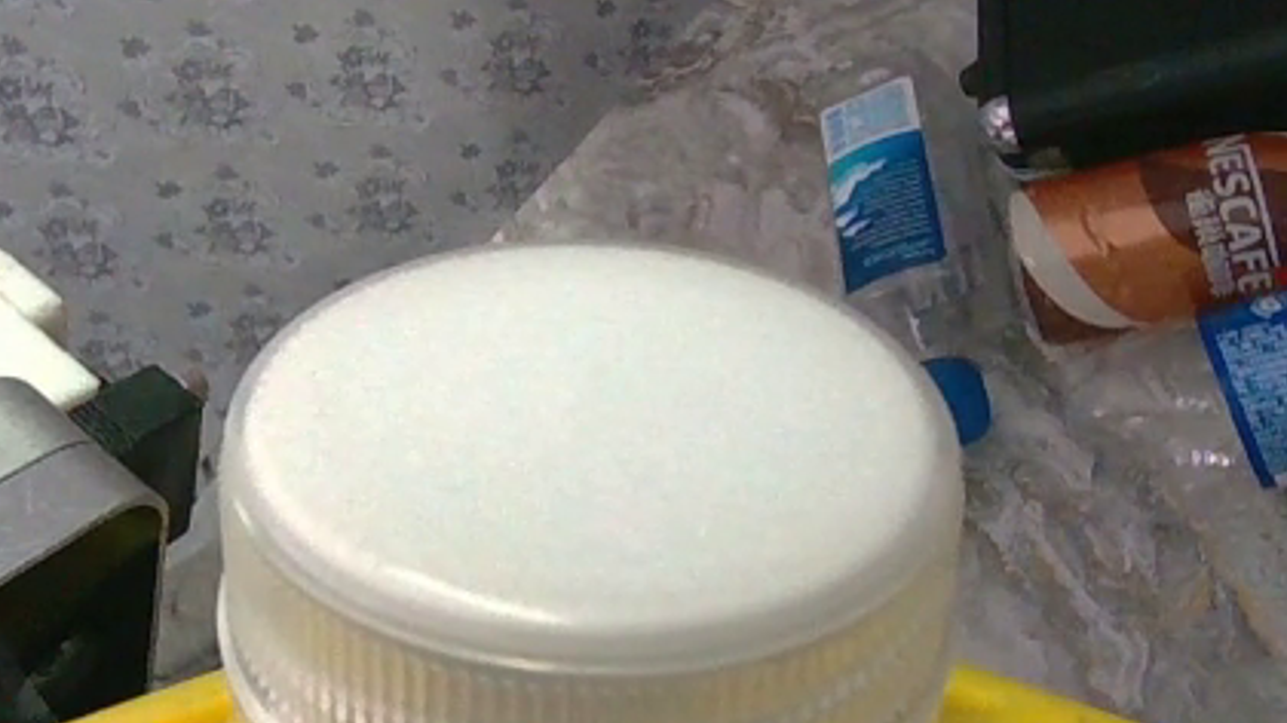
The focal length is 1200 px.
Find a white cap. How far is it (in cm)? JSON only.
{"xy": [583, 442], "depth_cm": 6.6}
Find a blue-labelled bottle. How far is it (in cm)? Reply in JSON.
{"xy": [887, 203], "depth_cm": 45.2}
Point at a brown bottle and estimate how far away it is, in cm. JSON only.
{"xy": [1257, 219], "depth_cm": 36.4}
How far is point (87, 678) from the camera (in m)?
0.131
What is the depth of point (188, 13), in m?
0.602
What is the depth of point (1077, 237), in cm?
39.0
